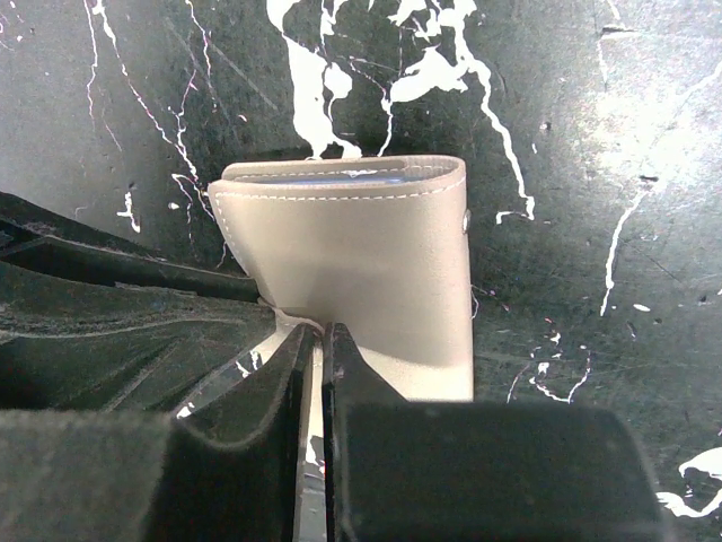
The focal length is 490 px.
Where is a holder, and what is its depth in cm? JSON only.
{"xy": [360, 248], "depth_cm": 13.3}
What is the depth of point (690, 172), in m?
0.118
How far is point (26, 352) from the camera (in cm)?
10.2
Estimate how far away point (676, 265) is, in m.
0.132
